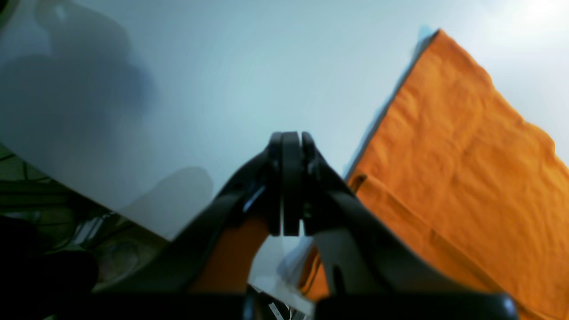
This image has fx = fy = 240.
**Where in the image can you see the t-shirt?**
<467, 155>

